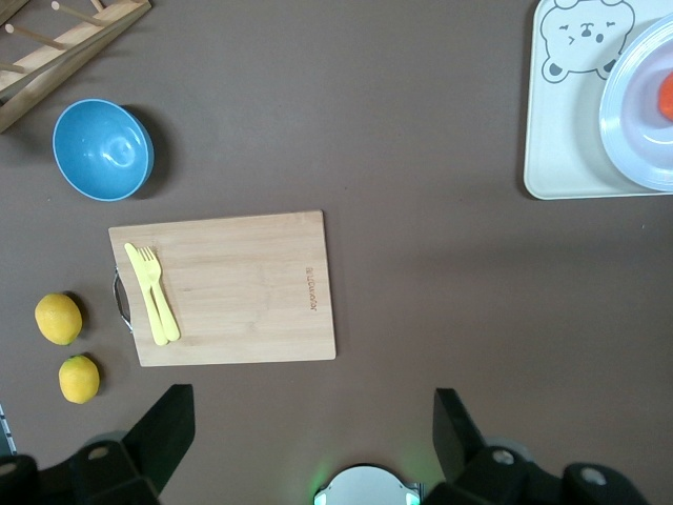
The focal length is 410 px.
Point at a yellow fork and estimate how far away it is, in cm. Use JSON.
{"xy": [154, 273], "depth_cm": 63.0}
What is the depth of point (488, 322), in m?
0.635
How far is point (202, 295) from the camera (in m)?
0.640
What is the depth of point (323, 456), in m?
0.720
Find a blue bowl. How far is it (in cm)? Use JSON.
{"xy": [103, 150], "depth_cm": 58.8}
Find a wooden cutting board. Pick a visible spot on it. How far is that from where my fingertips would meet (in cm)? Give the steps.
Where the fingertips would meet: pixel (314, 411), depth: about 16.4 cm
Wooden cutting board: pixel (226, 286), depth: about 63.4 cm
Ahead = object depth - fingertip depth = 63.4 - 16.4 = 47.0 cm
Right of the fingertips: about -16.6 cm
Down from the fingertips: about -1.6 cm
Total distance = sqrt(ahead^2 + right^2 + down^2) = sqrt(47.0^2 + (-16.6)^2 + (-1.6)^2) = 49.9 cm
